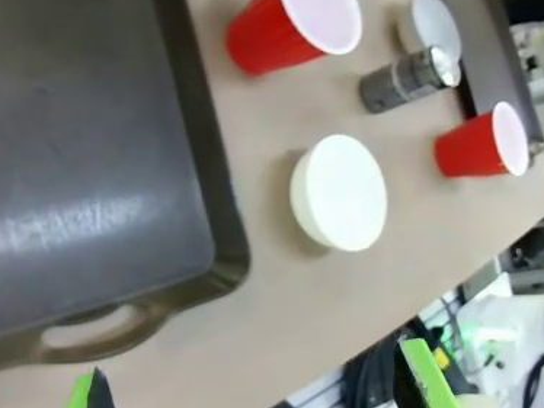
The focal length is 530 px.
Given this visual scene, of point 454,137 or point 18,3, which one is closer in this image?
point 18,3

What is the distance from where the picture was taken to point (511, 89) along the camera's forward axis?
915mm

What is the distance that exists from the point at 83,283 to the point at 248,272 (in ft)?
0.46

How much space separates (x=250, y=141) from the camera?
0.52 metres

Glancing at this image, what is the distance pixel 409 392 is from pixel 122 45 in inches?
15.42

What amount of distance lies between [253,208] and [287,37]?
6.49 inches

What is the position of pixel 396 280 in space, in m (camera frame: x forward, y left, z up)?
(0.624, -0.151, -0.094)

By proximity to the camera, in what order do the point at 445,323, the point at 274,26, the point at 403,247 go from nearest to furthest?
the point at 274,26 → the point at 403,247 → the point at 445,323

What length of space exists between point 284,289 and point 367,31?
36.9 cm

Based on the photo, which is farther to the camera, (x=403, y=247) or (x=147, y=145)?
(x=403, y=247)

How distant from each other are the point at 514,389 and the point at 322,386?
0.52m

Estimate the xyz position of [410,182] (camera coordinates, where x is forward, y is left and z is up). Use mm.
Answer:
(677, -182, 27)

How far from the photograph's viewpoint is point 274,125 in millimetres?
544

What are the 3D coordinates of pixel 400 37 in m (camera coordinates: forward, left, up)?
(0.727, -0.191, 0.239)

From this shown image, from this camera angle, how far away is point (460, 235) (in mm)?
735

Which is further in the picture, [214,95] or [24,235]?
[214,95]

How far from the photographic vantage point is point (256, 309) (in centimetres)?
49.0

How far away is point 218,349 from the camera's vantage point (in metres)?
0.46

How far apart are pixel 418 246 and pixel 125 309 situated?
0.40 metres

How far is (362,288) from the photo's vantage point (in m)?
0.59

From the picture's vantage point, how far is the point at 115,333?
0.39 meters

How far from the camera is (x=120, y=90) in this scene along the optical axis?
41.9cm

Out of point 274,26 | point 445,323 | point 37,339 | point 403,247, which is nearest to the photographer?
point 37,339
